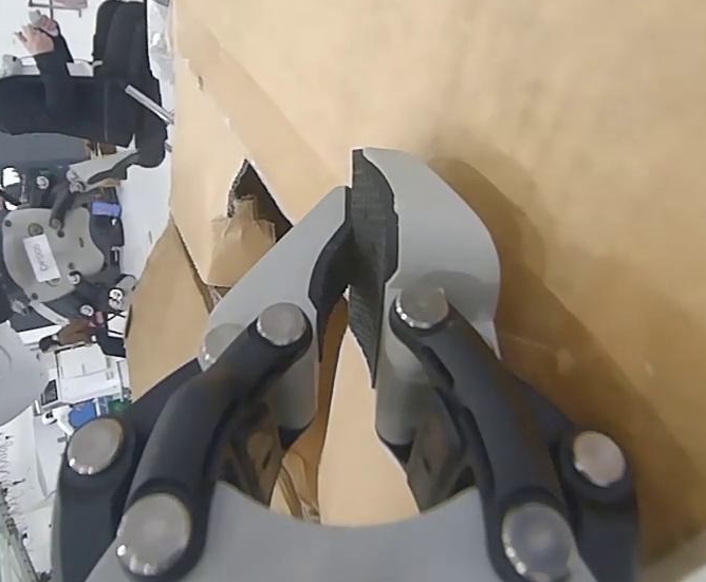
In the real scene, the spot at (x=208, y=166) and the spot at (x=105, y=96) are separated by 170.4 cm, point to point.
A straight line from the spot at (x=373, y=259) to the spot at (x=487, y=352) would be 3.6 cm long.
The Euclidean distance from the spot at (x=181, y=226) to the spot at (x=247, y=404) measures 28.8 cm.
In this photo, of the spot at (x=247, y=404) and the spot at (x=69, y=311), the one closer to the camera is the spot at (x=247, y=404).
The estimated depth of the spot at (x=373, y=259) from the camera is 11.0 cm.
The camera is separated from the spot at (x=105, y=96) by 166.4 cm.
